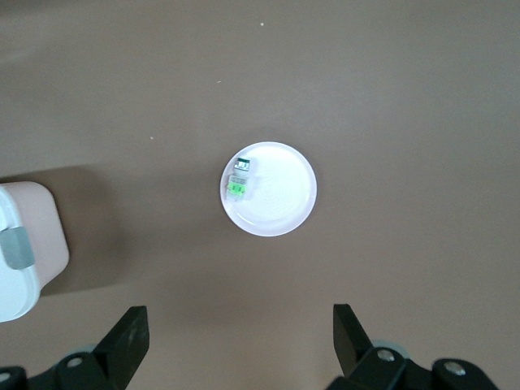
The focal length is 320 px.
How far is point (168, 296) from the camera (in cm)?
66.5
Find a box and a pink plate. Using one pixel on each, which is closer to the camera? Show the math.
Box: pixel (24, 244), depth ≈ 48.9 cm
Pink plate: pixel (280, 196), depth ≈ 62.4 cm
Depths: 48.9 < 62.4
Closer: box
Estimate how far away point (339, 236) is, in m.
0.641
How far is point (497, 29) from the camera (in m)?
0.572
